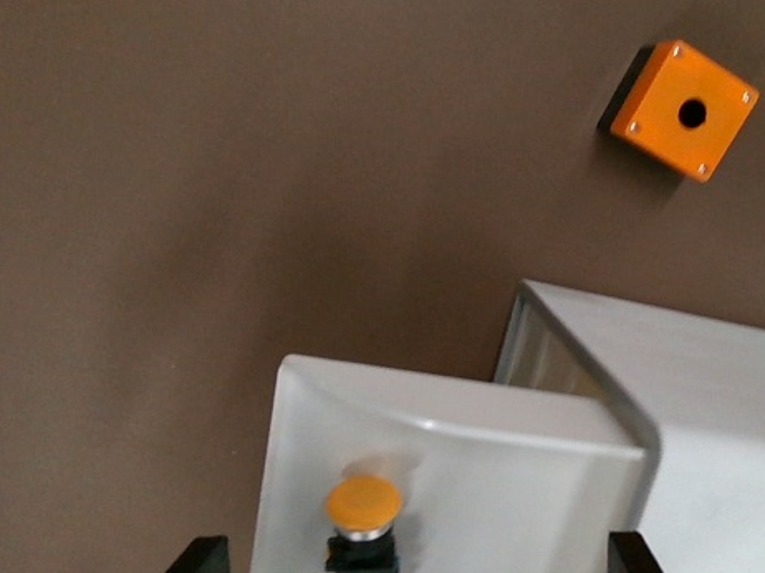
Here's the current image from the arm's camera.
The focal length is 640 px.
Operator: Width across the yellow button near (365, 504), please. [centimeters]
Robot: 3.8 centimeters.
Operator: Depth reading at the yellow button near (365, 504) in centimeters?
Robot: 32.4 centimeters.
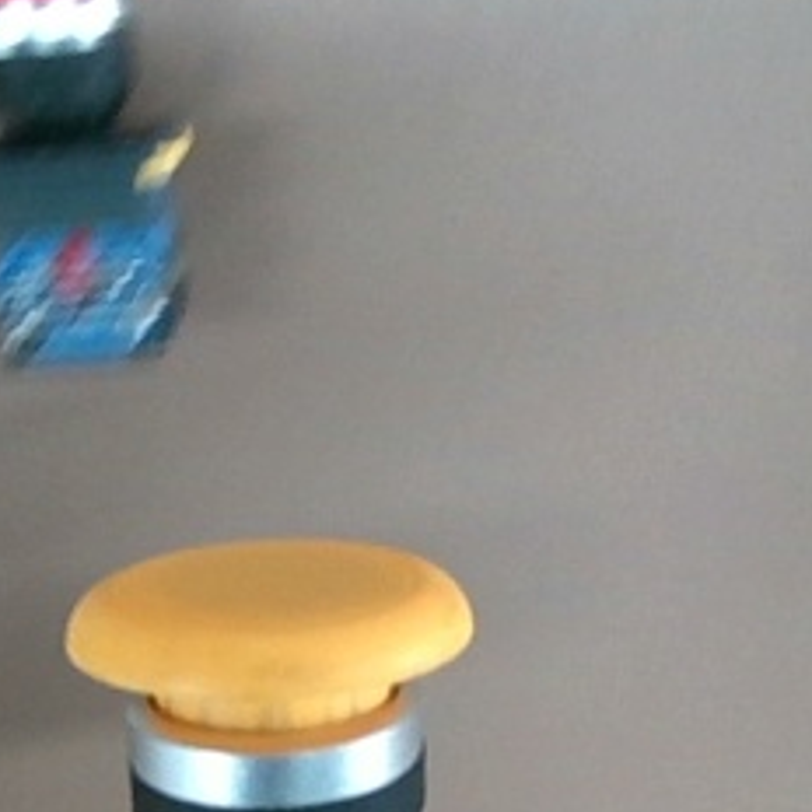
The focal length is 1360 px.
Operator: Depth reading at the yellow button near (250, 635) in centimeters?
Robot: 12.5 centimeters.
